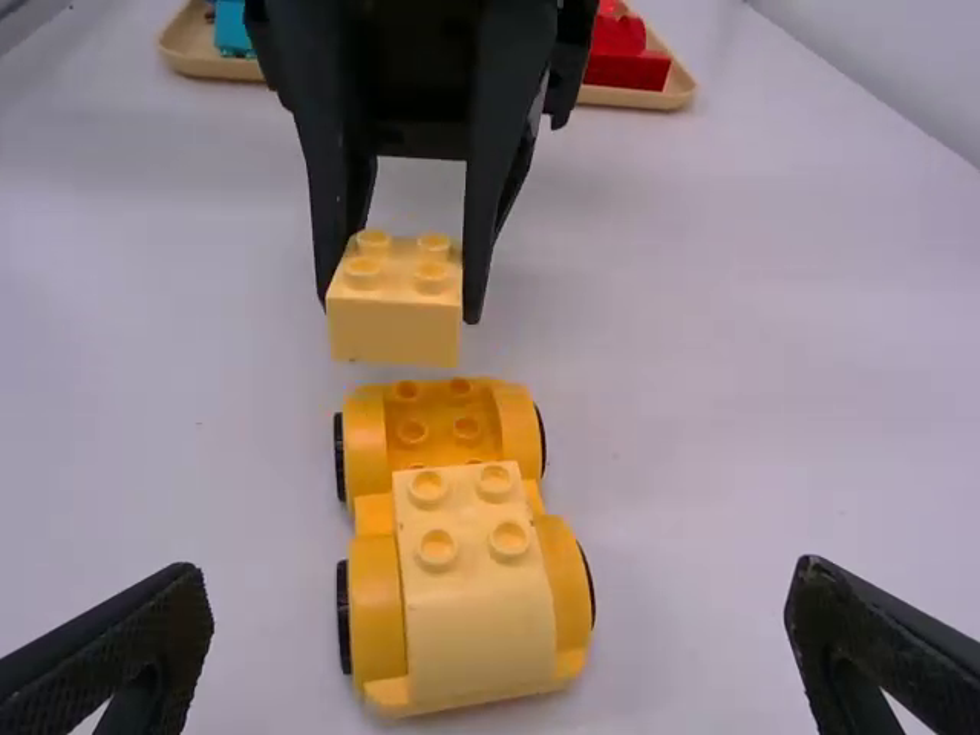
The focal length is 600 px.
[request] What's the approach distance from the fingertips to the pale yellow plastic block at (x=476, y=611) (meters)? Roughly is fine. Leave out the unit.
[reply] 0.02
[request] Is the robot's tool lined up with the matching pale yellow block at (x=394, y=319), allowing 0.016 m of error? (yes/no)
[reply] No
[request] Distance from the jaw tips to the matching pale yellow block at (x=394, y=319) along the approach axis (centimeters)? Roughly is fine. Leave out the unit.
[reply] 6
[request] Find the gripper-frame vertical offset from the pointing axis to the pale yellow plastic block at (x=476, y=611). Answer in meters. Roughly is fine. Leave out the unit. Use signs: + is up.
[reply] -0.03
